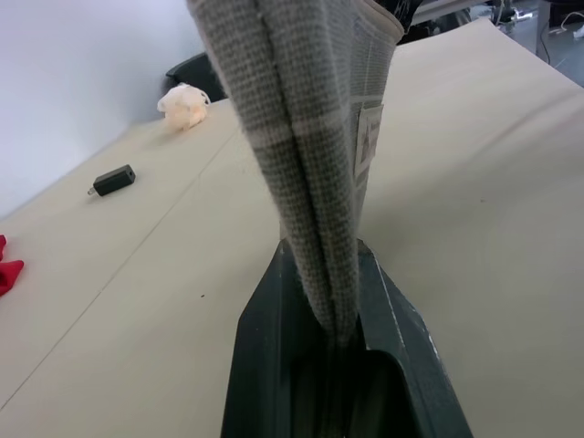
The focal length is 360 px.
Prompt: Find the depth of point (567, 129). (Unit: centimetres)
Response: That's 26.3cm.

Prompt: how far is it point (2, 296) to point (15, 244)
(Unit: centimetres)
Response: Roughly 15.0cm in a straight line.

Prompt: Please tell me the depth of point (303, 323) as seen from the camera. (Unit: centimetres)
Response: 6.0cm or so.

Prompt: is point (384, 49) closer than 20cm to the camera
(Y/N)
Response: Y

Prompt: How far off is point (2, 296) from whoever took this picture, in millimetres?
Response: Its depth is about 364mm.

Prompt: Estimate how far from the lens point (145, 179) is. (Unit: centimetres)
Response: 52.2cm or so.

